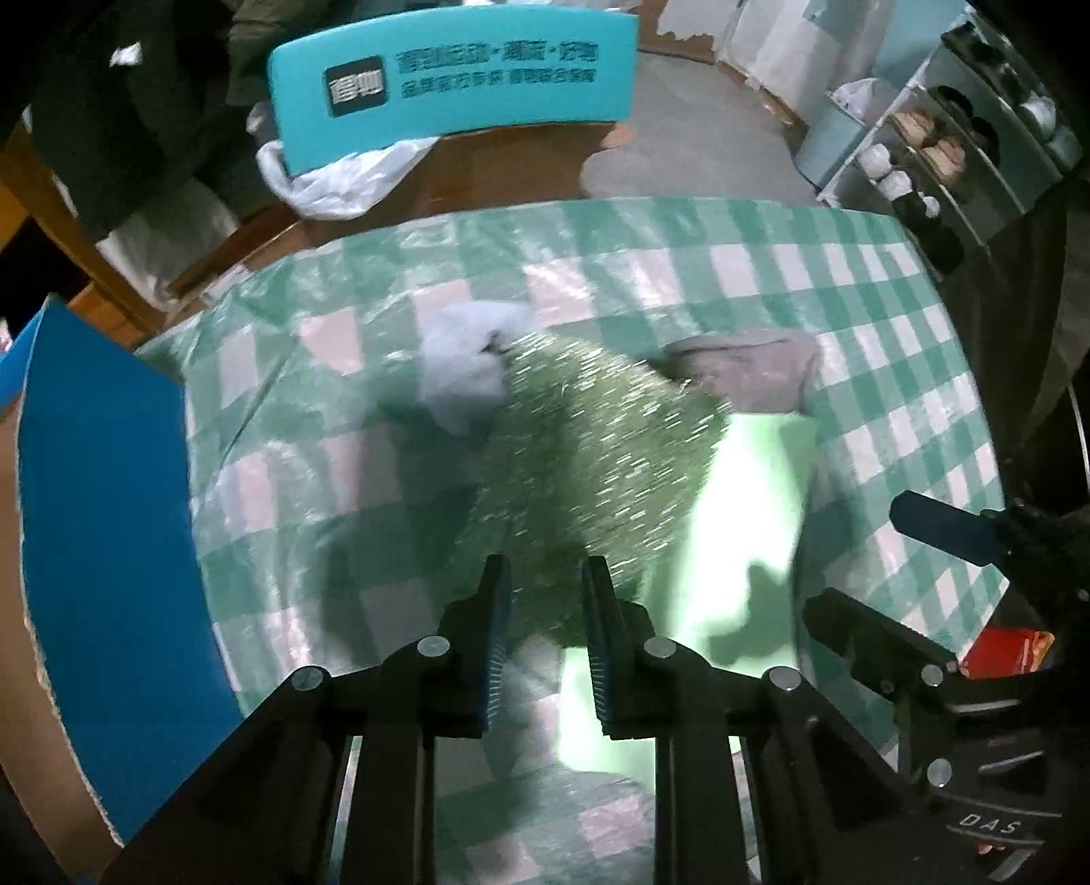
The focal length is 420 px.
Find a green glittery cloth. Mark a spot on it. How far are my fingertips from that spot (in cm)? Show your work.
Where the fingertips would meet: at (541, 567), depth ≈ 13.1 cm
Green glittery cloth: at (599, 450), depth ≈ 13.2 cm
Ahead = object depth - fingertip depth = 13.2 - 13.1 = 0.1 cm
Right of the fingertips ≈ 1.9 cm
Down from the fingertips ≈ -3.7 cm
Straight-line distance = √(ahead² + right² + down²) = √(0.1² + 1.9² + (-3.7)²) = 4.2 cm
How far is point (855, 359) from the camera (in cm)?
23.6
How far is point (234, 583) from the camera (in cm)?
14.5
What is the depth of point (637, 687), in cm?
7.0
